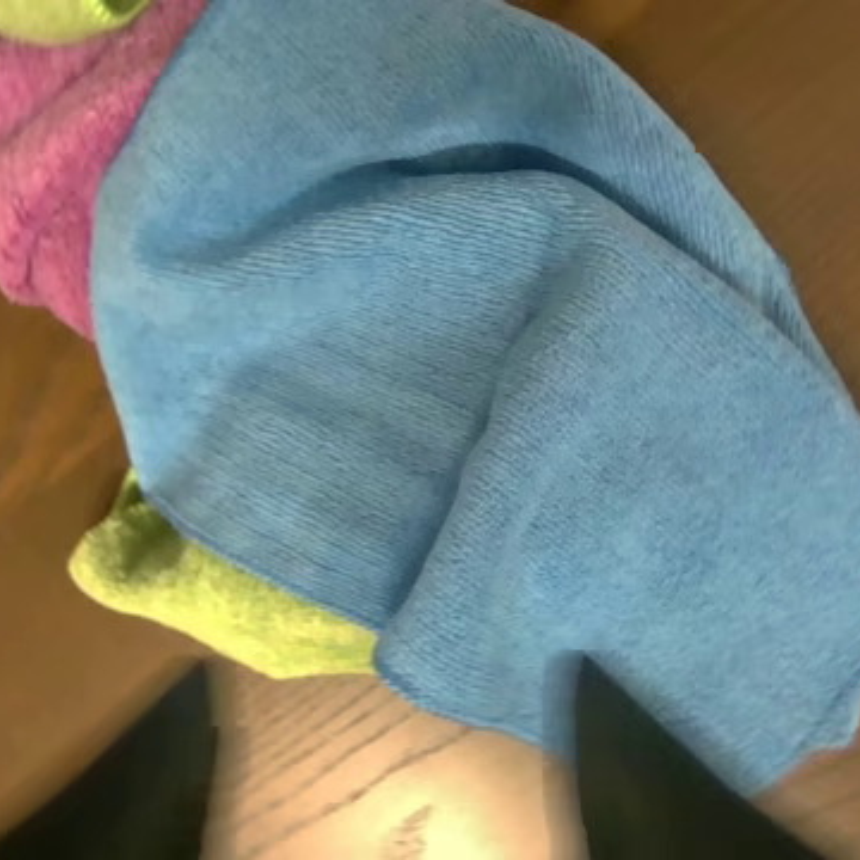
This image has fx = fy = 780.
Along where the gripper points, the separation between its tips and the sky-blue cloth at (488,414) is 5.2 in.
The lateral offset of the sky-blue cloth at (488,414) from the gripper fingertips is 1.2 in to the right.
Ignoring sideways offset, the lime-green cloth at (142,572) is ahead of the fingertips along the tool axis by 5.6 in.
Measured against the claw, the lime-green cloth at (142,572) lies left.
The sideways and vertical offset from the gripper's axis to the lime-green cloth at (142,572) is 3.2 in to the left and 3.2 in down.
